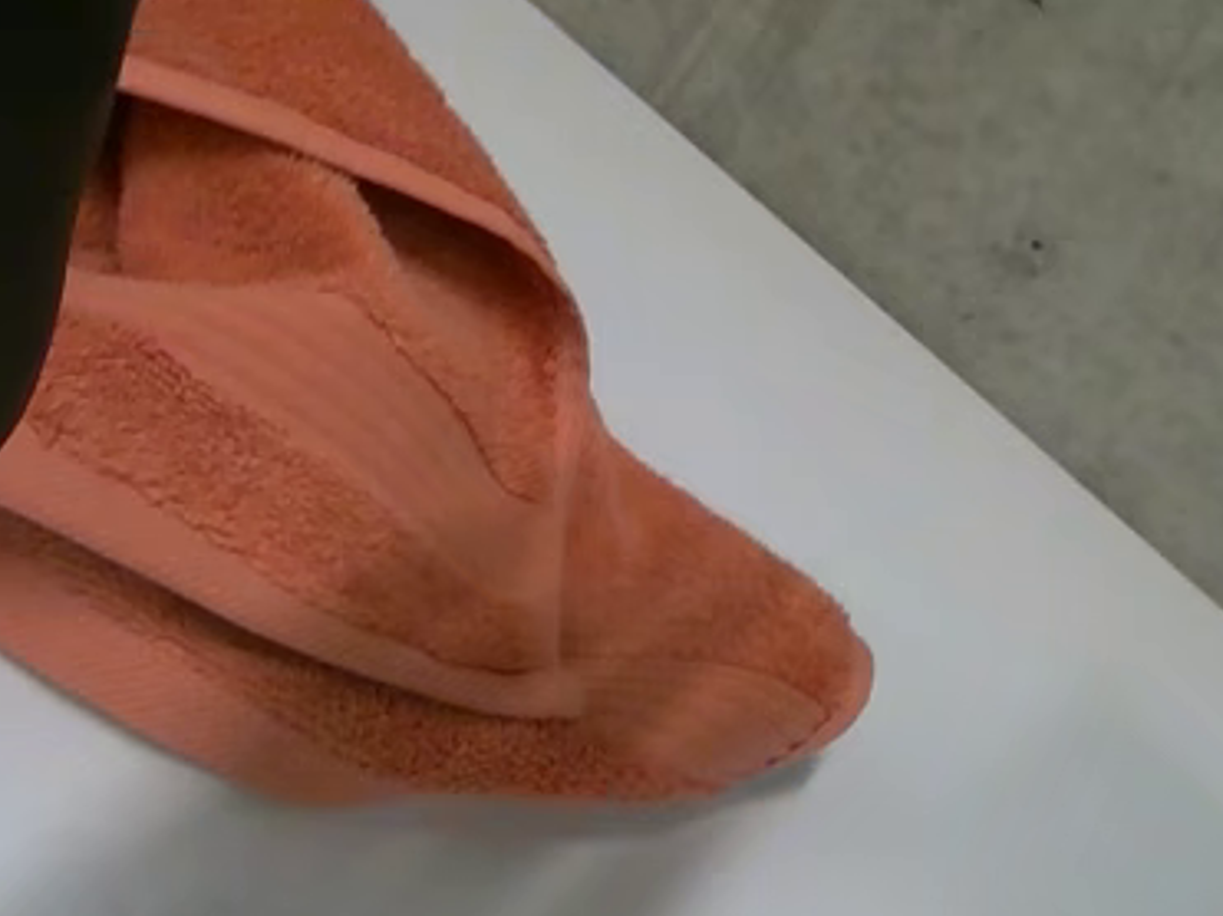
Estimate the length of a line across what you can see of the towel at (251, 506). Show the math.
Real size ≈ 15.0 cm
Endpoints: (37, 672), (556, 271)
Apparent size = sqrt((556 - 37)^2 + (672 - 271)^2) = 656 px
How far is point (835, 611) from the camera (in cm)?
33.7
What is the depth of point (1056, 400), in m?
0.662
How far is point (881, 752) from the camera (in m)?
0.377
